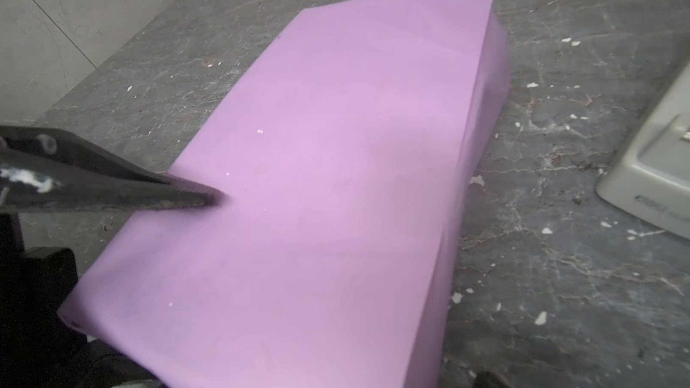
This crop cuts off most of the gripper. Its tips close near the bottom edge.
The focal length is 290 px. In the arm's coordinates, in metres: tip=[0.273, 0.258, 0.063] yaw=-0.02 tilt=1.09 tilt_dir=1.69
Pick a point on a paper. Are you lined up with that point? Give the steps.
Paper: at (274, 299)
Spot straight below the gripper: (333, 384)
Error right in the image ≈ -0.010 m
Error up in the image ≈ 0.018 m
Image right, in the arm's axes = (cos(yaw), sin(yaw)) = (cos(-0.02), sin(-0.02)) = (1.000, -0.020)
Image up, in the arm's axes = (-sin(yaw), cos(yaw)) = (0.020, 1.000)
Move = error right * image right + error up * image up = -0.010 * (1.000, -0.020) + 0.018 * (0.020, 1.000) = (-0.010, 0.018) m
Target = tip + move = (0.273, 0.258) + (-0.010, 0.018) = (0.263, 0.276) m
Length of the move = sqrt((-0.010)^2 + 0.018^2) = 0.021 m
Lined up (within 0.02 m)? 0.021 >= 0.02, so no
